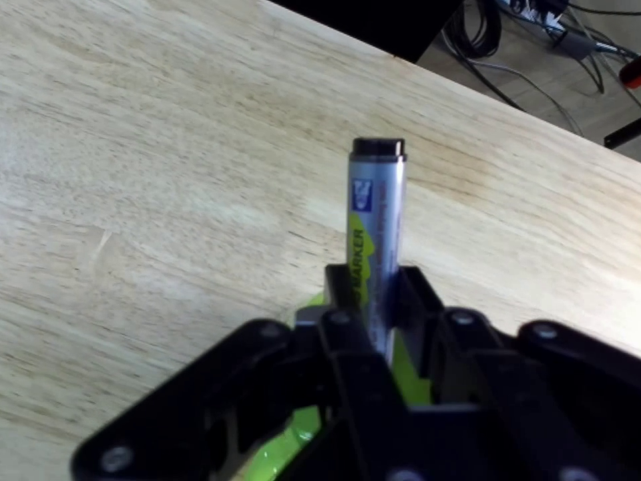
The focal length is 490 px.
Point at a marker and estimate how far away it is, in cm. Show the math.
Location: (375, 166)
Edges: (346, 248), (397, 251)
Apparent size = √((397 − 346)² + (251 − 248)²) = 51 px
Physical size ≈ 1.7 cm
Distance from the camera = focal length × physical size / apparent size = 490 × 1.7 / 51 = 16.3 cm
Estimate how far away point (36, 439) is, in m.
0.251
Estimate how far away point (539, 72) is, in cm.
123.7
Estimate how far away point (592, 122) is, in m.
1.236
